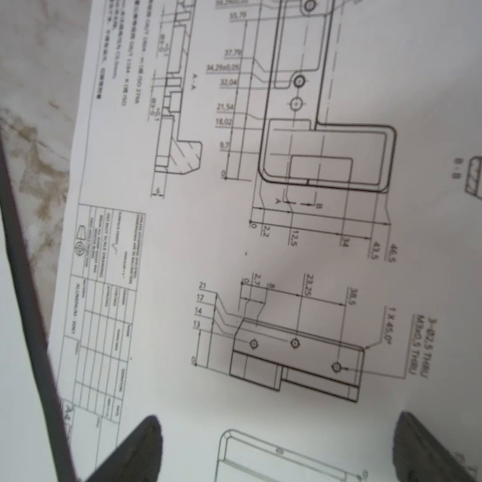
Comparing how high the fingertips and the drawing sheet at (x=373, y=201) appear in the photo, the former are lower.
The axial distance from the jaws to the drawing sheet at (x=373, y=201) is 3.2 cm.
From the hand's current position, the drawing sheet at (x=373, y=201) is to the right.
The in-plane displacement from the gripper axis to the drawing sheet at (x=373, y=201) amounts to 3.1 cm right and 5.7 cm up.
